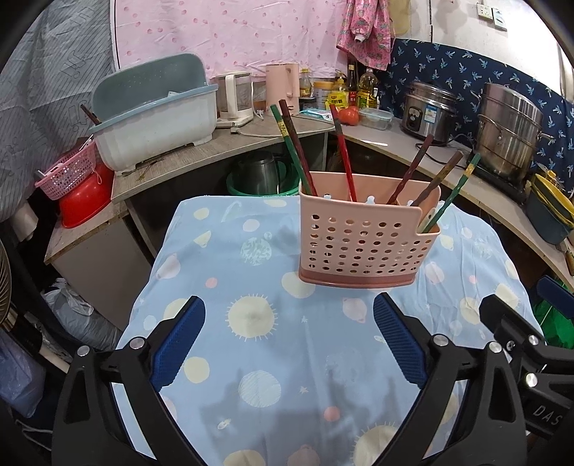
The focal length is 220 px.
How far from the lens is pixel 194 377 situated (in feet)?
0.68

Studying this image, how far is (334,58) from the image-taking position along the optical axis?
3.136 feet

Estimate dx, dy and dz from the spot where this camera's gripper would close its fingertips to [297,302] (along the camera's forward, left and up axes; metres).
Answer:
(0.163, -0.014, -0.060)

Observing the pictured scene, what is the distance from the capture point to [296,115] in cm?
88.1

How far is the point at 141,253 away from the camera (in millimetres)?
605

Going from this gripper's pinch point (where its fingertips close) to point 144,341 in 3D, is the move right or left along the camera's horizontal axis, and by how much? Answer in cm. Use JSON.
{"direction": "left", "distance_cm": 5.4}

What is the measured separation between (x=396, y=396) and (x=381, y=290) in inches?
6.26

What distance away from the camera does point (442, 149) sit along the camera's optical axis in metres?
0.73

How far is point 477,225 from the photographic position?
1.193 feet

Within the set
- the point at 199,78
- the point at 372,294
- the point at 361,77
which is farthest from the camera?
the point at 361,77

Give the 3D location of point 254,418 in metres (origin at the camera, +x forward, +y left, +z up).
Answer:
(0.177, 0.037, -0.204)

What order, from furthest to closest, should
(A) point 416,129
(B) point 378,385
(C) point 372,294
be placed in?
1. (A) point 416,129
2. (C) point 372,294
3. (B) point 378,385

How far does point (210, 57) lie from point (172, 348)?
37.60 inches

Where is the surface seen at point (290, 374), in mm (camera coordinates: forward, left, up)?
(220, -3, -165)

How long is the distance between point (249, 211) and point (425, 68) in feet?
3.90

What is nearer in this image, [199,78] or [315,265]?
[315,265]

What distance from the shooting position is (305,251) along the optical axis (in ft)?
0.94

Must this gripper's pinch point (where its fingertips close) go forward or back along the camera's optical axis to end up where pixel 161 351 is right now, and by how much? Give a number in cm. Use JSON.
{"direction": "back", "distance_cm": 6.9}

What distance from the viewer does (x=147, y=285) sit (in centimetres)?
30.7

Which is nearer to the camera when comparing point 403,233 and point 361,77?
point 403,233

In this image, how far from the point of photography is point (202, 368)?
0.22 meters

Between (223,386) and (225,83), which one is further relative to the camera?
(225,83)

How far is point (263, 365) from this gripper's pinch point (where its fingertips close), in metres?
0.16

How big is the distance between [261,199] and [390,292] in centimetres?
30.5

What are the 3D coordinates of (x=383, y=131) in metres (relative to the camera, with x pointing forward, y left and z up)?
(0.826, -0.418, 0.441)

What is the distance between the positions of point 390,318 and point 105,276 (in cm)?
79.4

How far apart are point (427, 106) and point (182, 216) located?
0.96 metres
